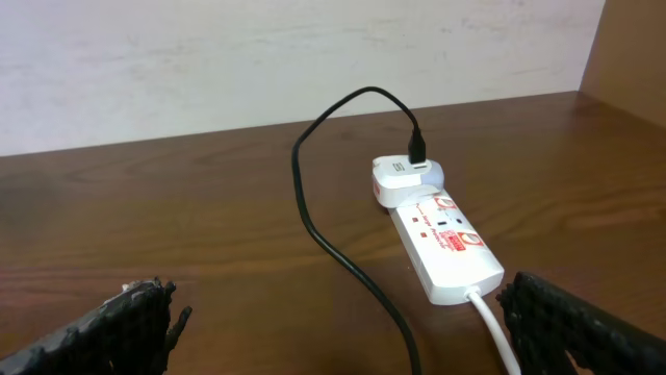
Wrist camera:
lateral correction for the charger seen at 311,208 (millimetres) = 22 to the left
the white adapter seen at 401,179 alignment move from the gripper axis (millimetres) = 68 to the right and 60 down
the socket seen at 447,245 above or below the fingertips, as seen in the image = above
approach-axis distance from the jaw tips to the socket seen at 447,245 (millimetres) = 169
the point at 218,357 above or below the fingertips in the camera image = below
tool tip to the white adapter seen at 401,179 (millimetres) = 247
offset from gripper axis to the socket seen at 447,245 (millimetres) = 99 to the right and 94 down
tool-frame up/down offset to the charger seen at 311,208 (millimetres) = 112 down
